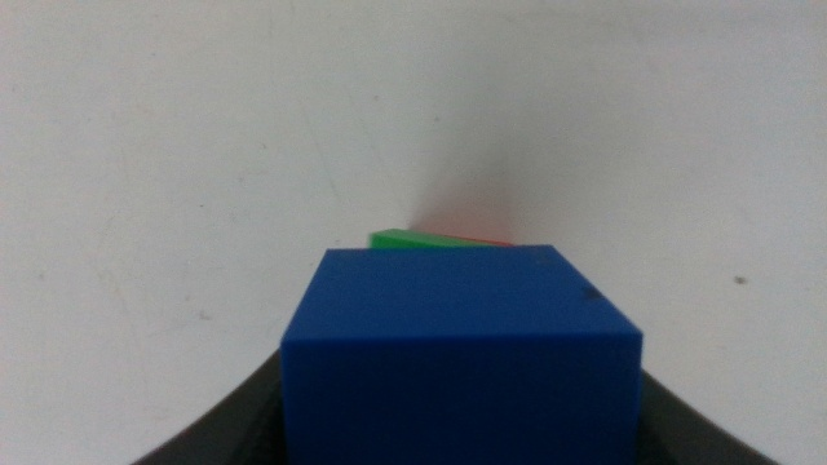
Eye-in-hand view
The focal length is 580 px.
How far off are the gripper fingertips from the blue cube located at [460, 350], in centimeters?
2.7
